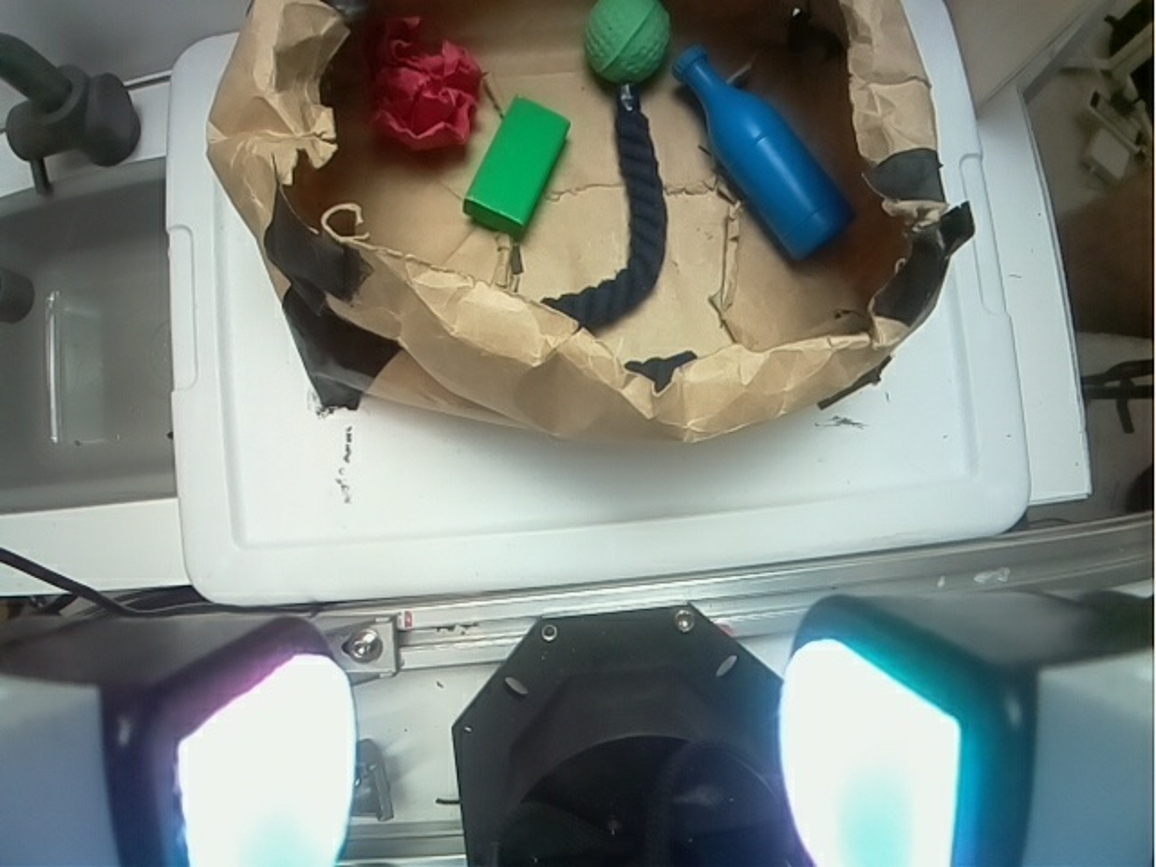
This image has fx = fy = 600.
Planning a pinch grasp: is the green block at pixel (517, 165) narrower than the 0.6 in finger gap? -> no
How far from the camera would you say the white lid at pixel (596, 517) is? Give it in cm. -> I'd estimate 29.1 cm.
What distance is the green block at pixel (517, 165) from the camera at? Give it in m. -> It's roughly 0.277 m from the lens.
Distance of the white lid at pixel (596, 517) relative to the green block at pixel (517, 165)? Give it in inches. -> Somewhere around 6.8 in.
